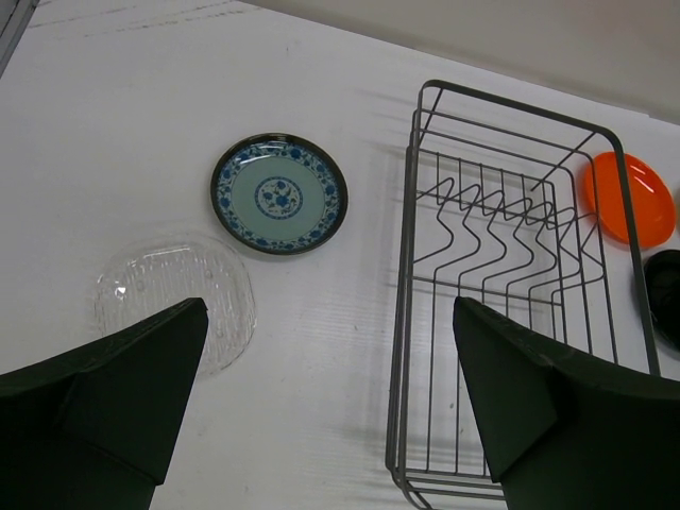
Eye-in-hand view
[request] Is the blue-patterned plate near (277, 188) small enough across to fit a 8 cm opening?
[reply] no
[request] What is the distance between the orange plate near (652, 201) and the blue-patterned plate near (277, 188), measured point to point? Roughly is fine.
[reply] roughly 55 cm
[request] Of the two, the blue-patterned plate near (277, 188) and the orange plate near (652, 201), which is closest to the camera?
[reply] The blue-patterned plate is closest.
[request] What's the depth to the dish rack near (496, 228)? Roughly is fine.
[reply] About 53 cm.
